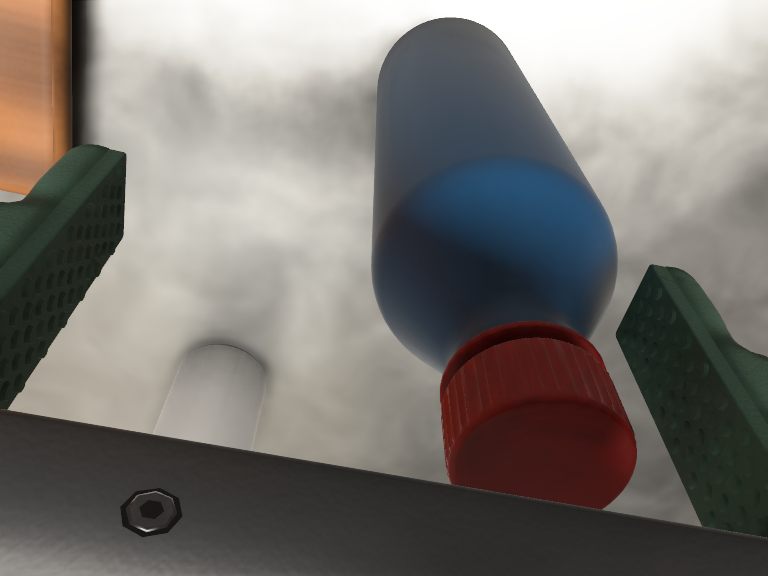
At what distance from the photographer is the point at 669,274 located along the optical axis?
5.92 inches

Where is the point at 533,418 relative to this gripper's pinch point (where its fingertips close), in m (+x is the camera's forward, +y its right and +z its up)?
(-0.039, 0.023, -0.029)

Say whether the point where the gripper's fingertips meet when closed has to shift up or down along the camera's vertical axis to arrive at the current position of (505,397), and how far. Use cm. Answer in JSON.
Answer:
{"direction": "down", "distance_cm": 2.6}

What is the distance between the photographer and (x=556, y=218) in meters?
0.15

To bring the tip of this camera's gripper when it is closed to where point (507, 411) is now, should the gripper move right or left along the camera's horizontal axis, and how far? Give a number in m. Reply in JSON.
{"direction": "right", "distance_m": 0.018}

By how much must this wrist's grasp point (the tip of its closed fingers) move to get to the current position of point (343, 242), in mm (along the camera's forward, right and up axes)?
(195, -21, 14)

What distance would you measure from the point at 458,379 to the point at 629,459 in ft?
0.10

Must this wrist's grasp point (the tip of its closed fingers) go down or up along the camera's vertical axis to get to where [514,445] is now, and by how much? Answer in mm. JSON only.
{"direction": "down", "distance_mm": 34}

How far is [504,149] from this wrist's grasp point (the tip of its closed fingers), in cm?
3.7

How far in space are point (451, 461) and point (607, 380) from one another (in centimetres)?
3.0

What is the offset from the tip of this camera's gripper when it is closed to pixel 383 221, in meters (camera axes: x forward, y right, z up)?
(0.016, -0.001, 0.008)

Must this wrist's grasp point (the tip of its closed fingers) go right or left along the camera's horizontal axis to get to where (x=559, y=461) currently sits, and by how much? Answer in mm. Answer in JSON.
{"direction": "right", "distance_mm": 28}

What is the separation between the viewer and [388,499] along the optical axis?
0.211 feet

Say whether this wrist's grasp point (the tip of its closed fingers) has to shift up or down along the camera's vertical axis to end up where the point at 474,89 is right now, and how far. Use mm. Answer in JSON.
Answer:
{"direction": "up", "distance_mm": 48}

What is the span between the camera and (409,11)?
0.953ft

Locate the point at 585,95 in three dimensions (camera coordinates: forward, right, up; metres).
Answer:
(0.309, 0.088, 0.084)

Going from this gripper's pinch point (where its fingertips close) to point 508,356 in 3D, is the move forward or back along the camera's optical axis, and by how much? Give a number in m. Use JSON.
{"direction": "back", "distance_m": 0.031}

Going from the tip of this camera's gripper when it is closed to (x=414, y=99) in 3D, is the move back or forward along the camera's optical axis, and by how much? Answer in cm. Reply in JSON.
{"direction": "forward", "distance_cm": 6.1}

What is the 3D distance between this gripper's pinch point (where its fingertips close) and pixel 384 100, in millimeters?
111

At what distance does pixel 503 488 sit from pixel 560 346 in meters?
0.03
